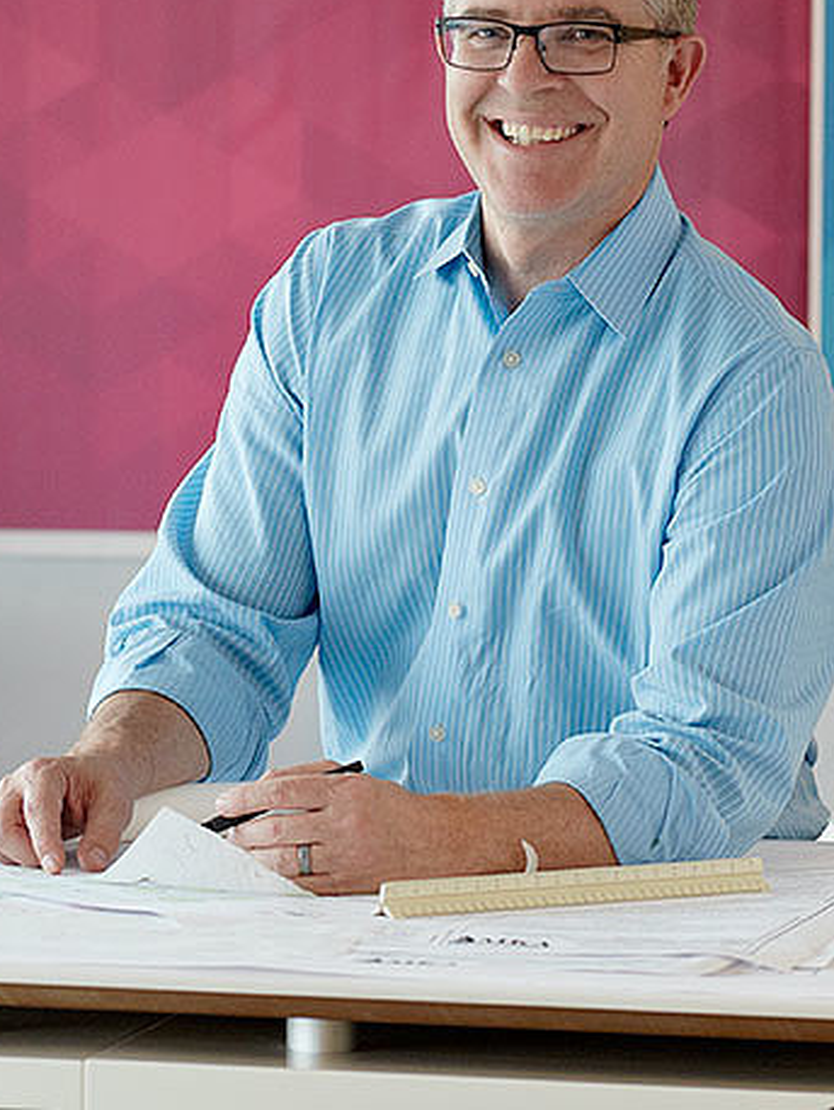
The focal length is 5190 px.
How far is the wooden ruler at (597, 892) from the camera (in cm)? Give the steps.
Edge pixels: (377, 902), (765, 875)
Actual size ≈ 25.8 cm
Size in pixels = √((765 − 377)² + (902 − 875)²) = 389 px
Distance = focal length × actual size / size in pixels = 5190 × 25.8 / 389 = 344.2 cm
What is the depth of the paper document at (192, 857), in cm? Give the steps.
Edge pixels: (108, 868), (310, 894)
Actual size ≈ 13.7 cm
Size in pixels = √((310 − 108)² + (894 − 868)²) = 204 px
Distance = focal length × actual size / size in pixels = 5190 × 13.7 / 204 = 348.5 cm
